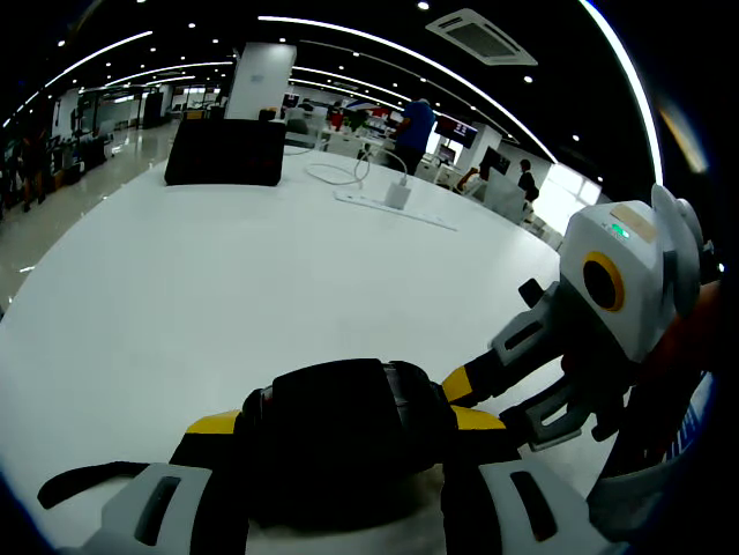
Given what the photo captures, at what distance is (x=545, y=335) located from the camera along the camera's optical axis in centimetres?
11.1

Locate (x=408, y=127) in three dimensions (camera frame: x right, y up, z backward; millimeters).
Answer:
(673, 2082, -2544)

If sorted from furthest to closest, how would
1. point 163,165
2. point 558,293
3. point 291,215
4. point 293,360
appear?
point 163,165
point 291,215
point 293,360
point 558,293

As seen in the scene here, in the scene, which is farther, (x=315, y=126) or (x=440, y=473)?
(x=315, y=126)

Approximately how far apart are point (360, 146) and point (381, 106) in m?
3.57

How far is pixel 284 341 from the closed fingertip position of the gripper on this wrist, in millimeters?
85

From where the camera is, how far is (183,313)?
0.16m

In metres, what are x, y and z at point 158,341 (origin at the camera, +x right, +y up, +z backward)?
(-0.142, -0.035, -0.134)

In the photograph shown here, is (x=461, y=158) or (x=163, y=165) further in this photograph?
(x=461, y=158)

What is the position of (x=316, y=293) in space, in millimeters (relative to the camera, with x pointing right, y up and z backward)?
(-35, 0, -228)

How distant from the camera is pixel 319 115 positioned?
8.007ft

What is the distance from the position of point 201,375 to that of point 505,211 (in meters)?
1.81

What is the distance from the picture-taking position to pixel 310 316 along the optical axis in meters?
0.20

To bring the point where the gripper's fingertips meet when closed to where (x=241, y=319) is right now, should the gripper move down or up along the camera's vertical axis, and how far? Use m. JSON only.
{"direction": "up", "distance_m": 0.038}

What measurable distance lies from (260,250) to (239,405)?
0.568ft

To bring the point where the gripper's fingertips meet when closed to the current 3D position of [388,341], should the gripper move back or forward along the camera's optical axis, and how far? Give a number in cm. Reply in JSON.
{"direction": "forward", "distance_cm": 9.2}

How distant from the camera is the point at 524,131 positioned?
12.037 ft

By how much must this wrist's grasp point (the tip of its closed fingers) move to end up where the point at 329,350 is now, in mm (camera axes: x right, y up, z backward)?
(-23, 14, -67)

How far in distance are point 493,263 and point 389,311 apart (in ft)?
1.18

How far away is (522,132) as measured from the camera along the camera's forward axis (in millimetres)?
3919

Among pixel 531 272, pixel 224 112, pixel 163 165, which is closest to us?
pixel 163 165

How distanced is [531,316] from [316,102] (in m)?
6.73

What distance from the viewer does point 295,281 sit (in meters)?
0.23

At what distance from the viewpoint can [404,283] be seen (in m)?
0.29

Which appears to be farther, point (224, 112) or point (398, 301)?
point (224, 112)

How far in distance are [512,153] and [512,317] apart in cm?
745.3

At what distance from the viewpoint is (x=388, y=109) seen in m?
5.16
